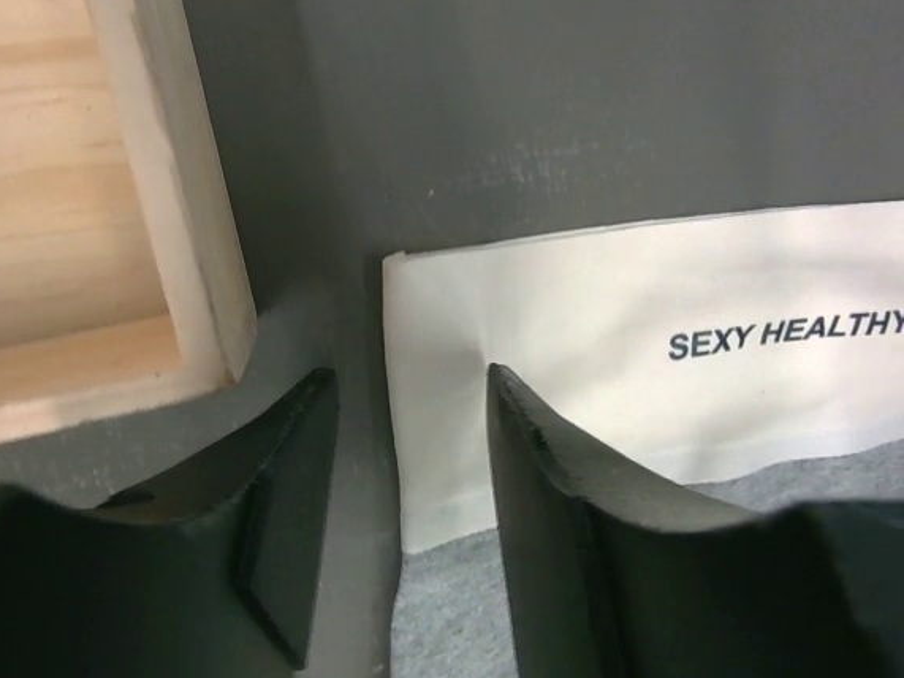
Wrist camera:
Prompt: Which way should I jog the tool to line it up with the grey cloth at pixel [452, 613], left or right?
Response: Right.

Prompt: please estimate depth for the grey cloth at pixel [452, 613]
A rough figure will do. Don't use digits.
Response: Seventeen centimetres.

